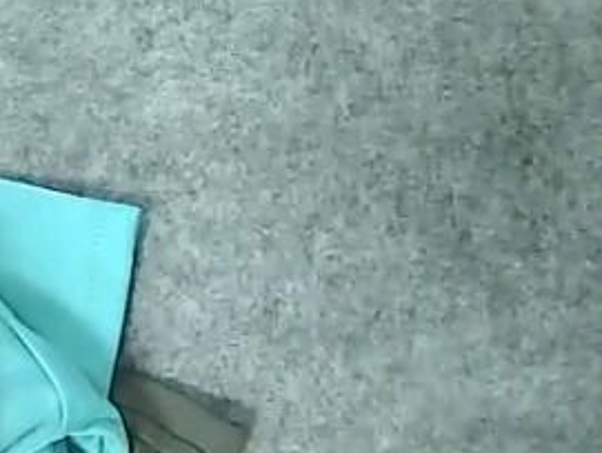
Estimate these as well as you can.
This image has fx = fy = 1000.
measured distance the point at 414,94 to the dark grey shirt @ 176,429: 108 millimetres
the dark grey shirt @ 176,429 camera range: 260 millimetres
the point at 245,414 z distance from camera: 266 millimetres
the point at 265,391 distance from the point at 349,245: 45 millimetres
